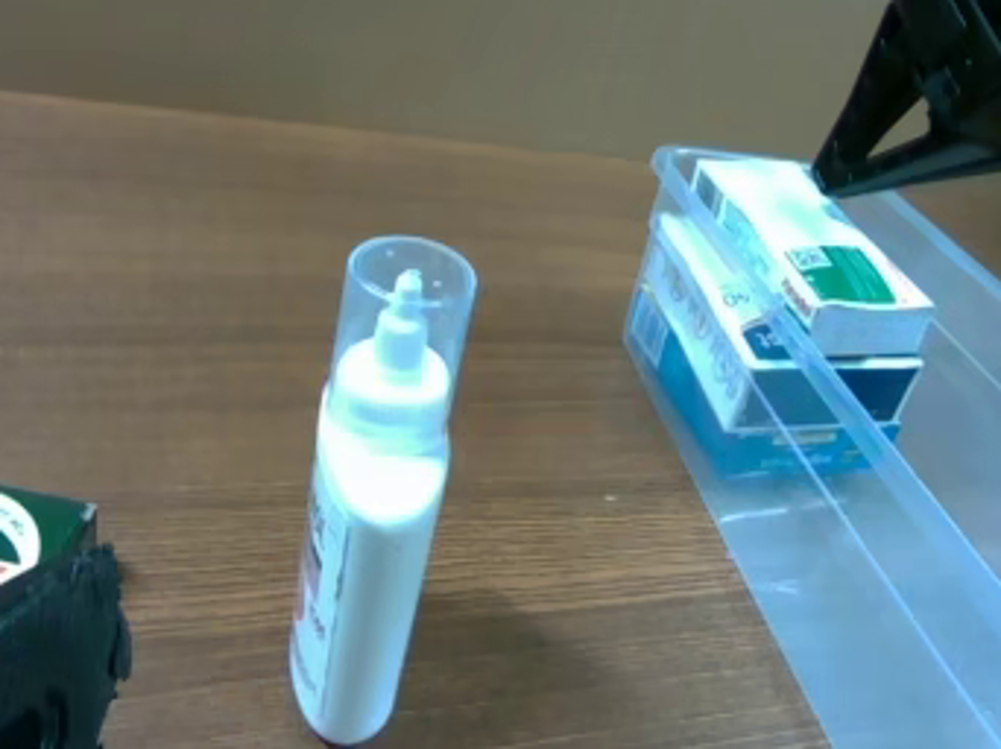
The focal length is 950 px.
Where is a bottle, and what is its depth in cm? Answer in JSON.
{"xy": [381, 463], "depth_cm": 21.5}
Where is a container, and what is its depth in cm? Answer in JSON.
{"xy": [894, 554], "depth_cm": 27.2}
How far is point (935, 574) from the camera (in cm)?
25.5
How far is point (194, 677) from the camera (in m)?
0.267
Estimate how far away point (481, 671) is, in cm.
29.3
